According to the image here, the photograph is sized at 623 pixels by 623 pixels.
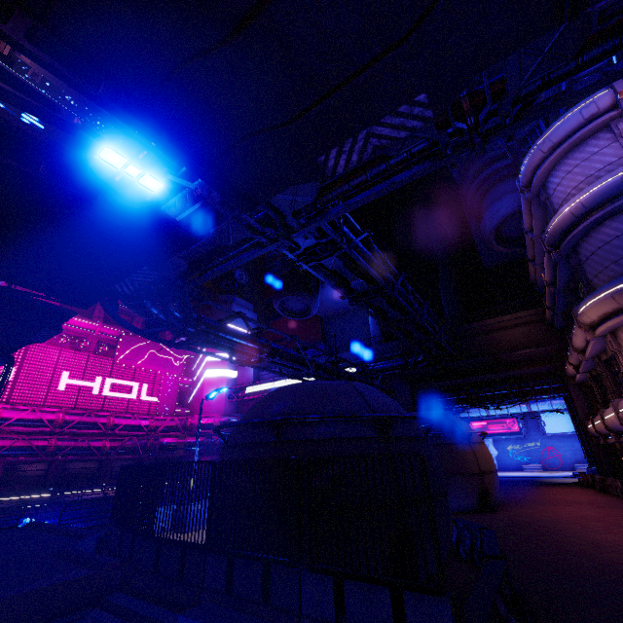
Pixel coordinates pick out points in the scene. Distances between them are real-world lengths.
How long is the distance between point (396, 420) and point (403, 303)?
33.1 ft

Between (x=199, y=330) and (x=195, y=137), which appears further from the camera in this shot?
(x=199, y=330)

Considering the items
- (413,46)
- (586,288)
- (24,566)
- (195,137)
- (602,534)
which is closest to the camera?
(413,46)

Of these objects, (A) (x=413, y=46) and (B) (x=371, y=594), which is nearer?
(A) (x=413, y=46)

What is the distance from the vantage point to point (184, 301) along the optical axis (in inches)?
566

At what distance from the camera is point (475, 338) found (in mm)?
31953

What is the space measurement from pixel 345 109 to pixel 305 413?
749 centimetres

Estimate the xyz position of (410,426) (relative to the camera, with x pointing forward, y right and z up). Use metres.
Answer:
(9.41, 2.99, -3.49)

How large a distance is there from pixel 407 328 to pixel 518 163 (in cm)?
1368

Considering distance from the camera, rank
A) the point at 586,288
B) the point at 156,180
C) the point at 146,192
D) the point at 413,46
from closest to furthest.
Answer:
the point at 413,46
the point at 156,180
the point at 586,288
the point at 146,192

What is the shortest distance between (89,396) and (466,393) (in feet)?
141

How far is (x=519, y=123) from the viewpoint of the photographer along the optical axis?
19.4 ft

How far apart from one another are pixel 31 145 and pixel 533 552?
14533 millimetres

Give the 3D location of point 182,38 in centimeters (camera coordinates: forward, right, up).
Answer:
(269, -112, 236)

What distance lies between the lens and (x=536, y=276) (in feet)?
93.9

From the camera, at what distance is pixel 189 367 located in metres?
50.2

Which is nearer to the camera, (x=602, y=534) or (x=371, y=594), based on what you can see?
(x=371, y=594)

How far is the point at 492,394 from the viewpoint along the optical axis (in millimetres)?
33344

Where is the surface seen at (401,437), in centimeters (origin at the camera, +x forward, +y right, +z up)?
(873, 252, -353)

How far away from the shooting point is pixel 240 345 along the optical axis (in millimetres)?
18906

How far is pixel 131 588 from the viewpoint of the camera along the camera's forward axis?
7.79 m

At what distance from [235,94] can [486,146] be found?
3745 centimetres

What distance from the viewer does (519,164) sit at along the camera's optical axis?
21.7 metres
